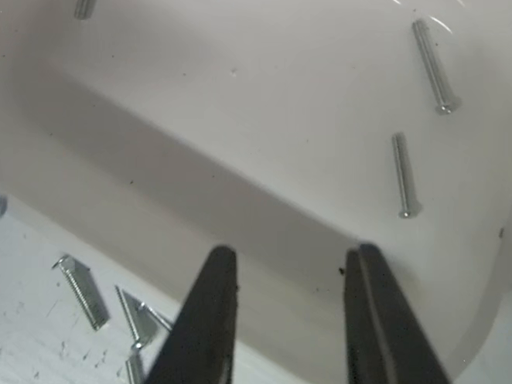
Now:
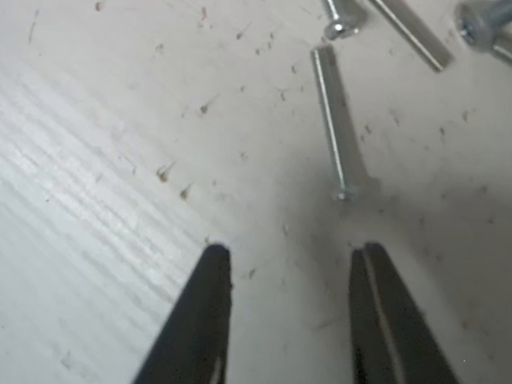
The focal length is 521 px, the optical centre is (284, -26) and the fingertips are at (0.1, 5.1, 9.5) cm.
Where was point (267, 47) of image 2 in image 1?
[101, 361]
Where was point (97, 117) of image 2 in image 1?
out of view
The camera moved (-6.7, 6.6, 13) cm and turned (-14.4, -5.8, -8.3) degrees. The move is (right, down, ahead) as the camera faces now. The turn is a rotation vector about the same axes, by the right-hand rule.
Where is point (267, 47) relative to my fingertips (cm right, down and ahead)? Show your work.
Match in image 1: (101, 361)
Lens distortion: small
With the camera's turn undone = (101, 361) rotated by (14.4, 5.8, 8.3) degrees = (141, 158)
Shift in x = 141 - 267 = -126 px
Pixels from centre = 141 - 284 = -143 px
Depth = (focal length × move right - pixels from centre × move ahead) / shift = (521 × (-6.7) - (-143) × 13) / (-126) = (-3490.7 - (-1859)) / (-126) = -1631.7 / (-126) = 13.0 cm
Right of the camera = (x - centre x) × depth / focal length = (267 - 284) × 13.0 / 521 = -0.4 cm
Down from the camera = (y - centre y) × depth / focal length = (47 - (-26)) × 13.0 / 521 = 1.8 cm
Offset = (right, down, depth) - fingertips = (-0.4, 1.8, 13.0) - (0.1, 5.1, 9.5) = (-0.5, -3.3, 3.5) cm
Between the fingers? no
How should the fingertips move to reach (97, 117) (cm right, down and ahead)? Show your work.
Match in image 1: out of view, so can't triangulate
Depth ≈ 13.0 cm
Right of the camera ≈ -4.7 cm
Down from the camera ≈ 3.3 cm
Offset = (right, down, depth) - fingertips = (-4.7, 3.3, 13.0) - (0.1, 5.1, 9.5) = (-4.8, -1.8, 3.5) cm
Between the fingers? no
